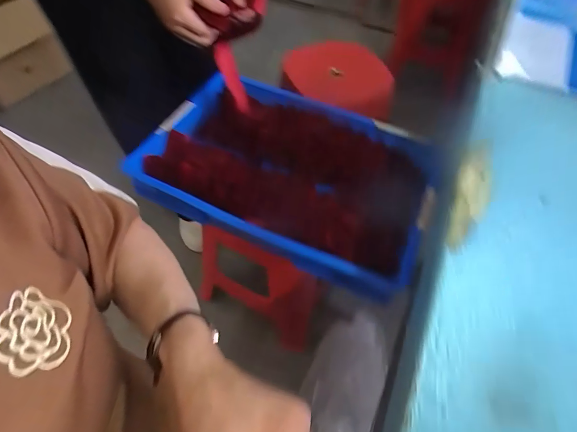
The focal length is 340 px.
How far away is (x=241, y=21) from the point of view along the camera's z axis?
0.576m

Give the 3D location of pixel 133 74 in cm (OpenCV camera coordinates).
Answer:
(-52.9, -48.5, 117.7)

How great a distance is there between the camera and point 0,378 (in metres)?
0.179

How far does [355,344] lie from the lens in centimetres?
92.2

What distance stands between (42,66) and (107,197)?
1641 mm

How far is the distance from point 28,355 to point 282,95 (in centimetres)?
71.3

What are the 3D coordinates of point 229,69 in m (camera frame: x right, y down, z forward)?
(-0.122, -0.302, 0.711)

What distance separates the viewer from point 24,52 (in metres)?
1.511

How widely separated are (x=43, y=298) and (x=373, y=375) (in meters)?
0.841

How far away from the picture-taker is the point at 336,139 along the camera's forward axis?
2.440ft

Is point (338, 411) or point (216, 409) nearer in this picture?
point (216, 409)

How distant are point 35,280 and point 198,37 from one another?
0.447 metres

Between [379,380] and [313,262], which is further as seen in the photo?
[379,380]

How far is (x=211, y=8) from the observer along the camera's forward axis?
20.32 inches

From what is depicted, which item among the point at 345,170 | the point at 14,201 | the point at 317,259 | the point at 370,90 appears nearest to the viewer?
the point at 14,201

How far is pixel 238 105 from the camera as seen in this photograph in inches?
30.05

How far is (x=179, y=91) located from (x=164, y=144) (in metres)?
0.536

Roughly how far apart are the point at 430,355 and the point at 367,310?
67.1 cm

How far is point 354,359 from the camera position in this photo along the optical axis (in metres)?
0.909

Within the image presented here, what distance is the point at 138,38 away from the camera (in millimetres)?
1098

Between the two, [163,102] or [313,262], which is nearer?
[313,262]

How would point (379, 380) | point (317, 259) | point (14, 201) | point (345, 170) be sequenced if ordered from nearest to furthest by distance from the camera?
point (14, 201) < point (317, 259) < point (345, 170) < point (379, 380)

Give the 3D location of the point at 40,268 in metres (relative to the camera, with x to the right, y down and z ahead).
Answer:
(-0.150, 0.032, 0.208)
